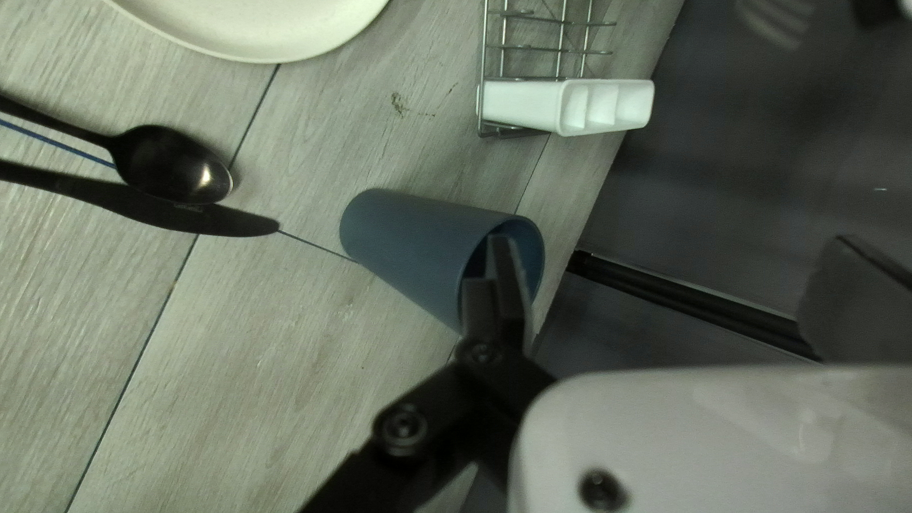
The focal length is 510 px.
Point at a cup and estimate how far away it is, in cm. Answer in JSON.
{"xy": [418, 232], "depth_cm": 32.8}
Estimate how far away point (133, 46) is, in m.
0.280
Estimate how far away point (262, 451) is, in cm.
42.2
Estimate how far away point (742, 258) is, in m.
0.634
